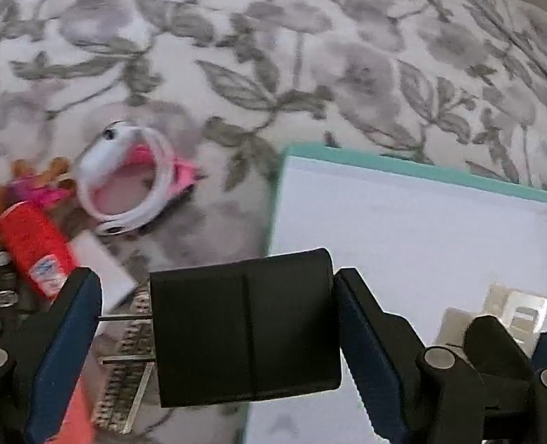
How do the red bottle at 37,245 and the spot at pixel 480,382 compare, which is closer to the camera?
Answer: spot at pixel 480,382
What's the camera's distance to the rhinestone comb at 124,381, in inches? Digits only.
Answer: 7.9
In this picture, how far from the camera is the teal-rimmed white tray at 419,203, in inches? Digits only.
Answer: 11.0
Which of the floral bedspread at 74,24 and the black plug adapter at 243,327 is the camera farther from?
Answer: floral bedspread
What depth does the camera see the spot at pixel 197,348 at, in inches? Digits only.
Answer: 4.2
